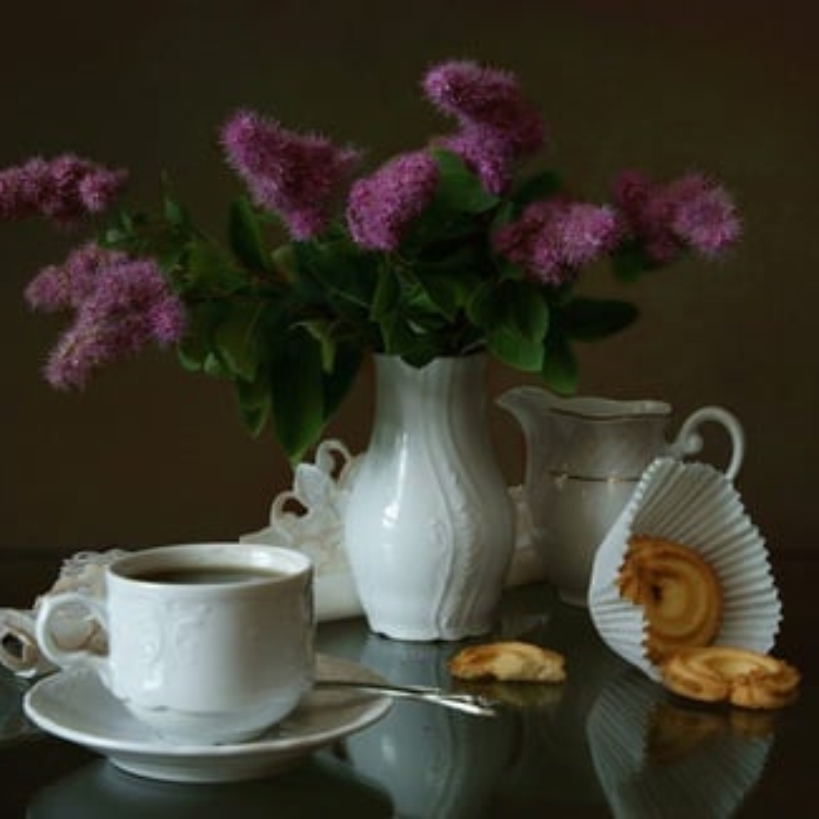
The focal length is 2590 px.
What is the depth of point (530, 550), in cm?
132.4
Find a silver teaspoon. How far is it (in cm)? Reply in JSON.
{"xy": [422, 696], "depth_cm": 107.0}
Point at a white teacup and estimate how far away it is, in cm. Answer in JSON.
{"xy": [200, 638], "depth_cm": 98.2}
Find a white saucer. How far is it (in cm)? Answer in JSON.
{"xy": [190, 762], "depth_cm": 97.8}
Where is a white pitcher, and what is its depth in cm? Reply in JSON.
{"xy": [593, 469], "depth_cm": 124.2}
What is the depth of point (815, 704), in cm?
110.0
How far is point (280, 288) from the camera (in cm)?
116.6
